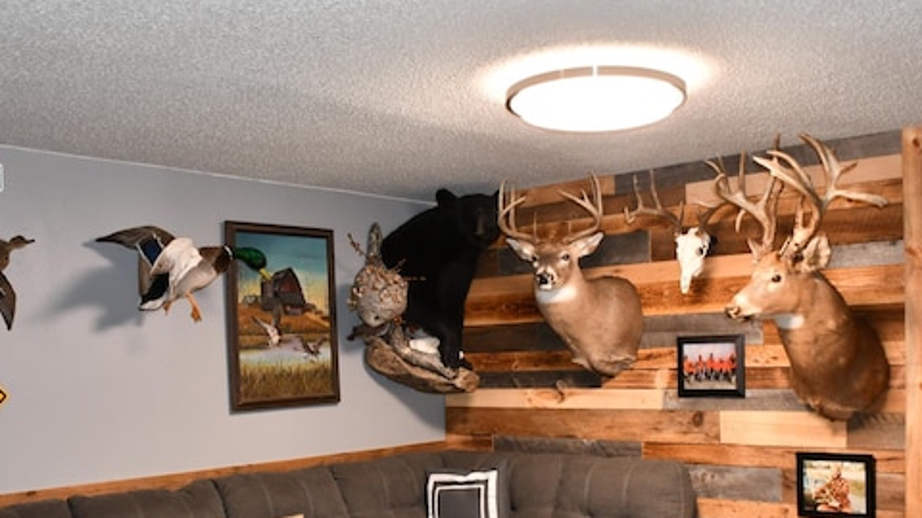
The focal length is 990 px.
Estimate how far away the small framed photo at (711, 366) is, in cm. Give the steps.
Opposite edges: (676, 367), (745, 367)
Actual size ~ 31.1 cm
Size in the image = 745 - 676 = 69 px
Distance from the camera = focal length * actual size / size in the image = 990 * 31.1 / 69 = 446.2 cm
